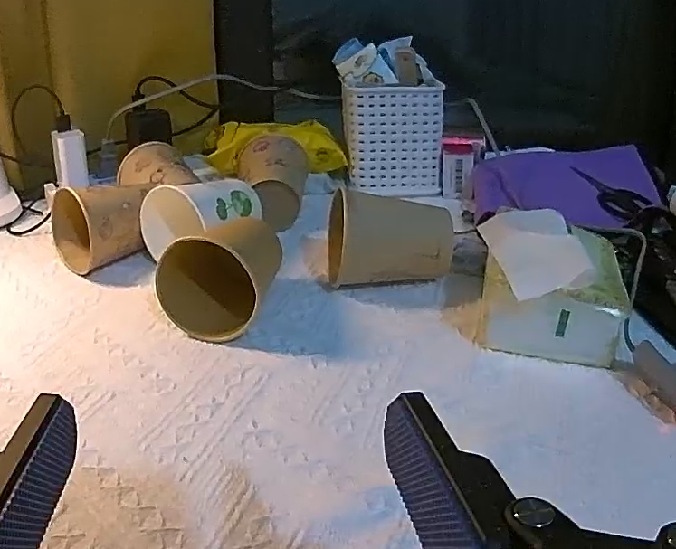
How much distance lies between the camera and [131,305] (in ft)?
1.260

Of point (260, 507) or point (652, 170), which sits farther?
point (652, 170)

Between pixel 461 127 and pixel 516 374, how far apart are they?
1.027 feet

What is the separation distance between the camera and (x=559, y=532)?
0.247 ft

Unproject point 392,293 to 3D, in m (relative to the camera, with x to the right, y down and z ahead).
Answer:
(0.040, 0.014, 0.410)

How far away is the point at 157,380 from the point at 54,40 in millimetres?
396

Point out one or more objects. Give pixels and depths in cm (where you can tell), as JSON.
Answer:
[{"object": "white cup", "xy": [199, 215]}, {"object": "white basket", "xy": [394, 132], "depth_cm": 54.9}, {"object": "white cloth-covered table", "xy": [204, 530], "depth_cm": 22.5}]

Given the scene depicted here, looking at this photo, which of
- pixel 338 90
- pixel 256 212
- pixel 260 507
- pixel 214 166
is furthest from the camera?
pixel 338 90

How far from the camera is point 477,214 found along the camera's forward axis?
497 millimetres

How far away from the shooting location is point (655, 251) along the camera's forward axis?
0.406 m

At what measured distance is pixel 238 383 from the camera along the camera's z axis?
31.6 centimetres

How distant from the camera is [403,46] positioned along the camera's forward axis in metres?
0.559

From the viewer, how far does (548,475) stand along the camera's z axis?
0.256 meters

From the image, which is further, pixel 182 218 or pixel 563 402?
pixel 182 218

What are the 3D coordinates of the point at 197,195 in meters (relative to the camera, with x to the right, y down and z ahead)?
(-0.104, -0.059, 0.405)

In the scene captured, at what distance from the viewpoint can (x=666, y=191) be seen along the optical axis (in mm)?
500

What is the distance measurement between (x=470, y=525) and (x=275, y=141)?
480mm

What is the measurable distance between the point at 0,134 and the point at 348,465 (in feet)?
1.622
